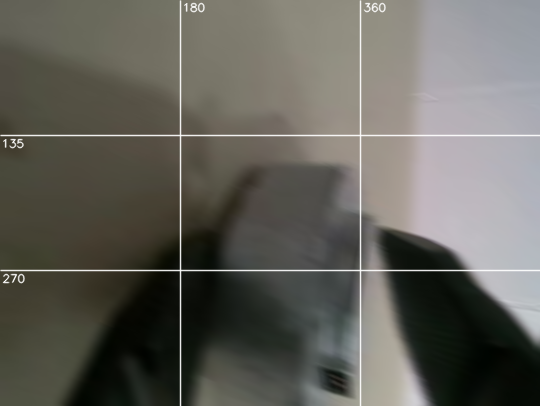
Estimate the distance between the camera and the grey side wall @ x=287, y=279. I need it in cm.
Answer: 8 cm.
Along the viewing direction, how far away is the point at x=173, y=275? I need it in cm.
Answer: 7 cm.
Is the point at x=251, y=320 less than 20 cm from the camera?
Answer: Yes.
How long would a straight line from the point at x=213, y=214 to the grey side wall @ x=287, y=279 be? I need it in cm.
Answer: 3 cm.
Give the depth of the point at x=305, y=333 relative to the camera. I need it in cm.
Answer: 8 cm.
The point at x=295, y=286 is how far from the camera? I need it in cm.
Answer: 8 cm.
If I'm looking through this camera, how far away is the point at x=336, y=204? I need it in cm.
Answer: 10 cm.
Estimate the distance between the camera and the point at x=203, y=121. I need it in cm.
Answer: 10 cm.
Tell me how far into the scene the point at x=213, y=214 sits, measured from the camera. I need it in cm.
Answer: 10 cm.
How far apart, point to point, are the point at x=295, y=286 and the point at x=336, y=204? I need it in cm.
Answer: 3 cm.
